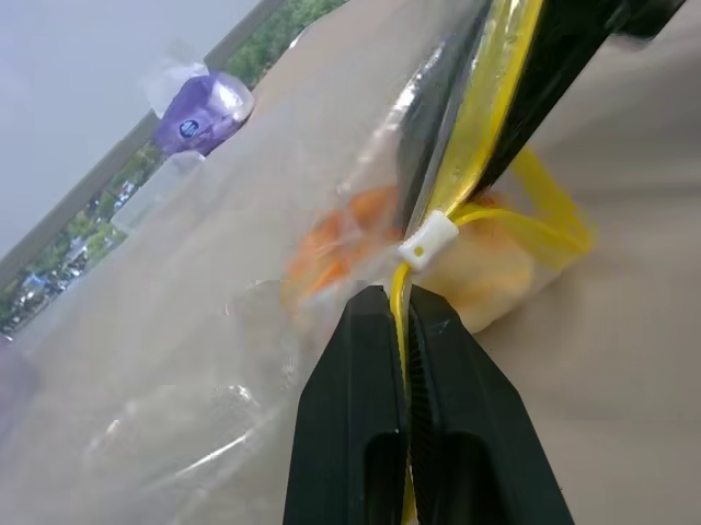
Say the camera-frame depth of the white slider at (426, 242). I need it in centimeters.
8.7 centimeters
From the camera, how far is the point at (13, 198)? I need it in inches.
23.4 inches
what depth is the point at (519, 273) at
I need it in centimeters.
12.7 centimeters
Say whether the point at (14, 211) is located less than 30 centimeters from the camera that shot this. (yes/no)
no
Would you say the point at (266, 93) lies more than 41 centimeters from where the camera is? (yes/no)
yes
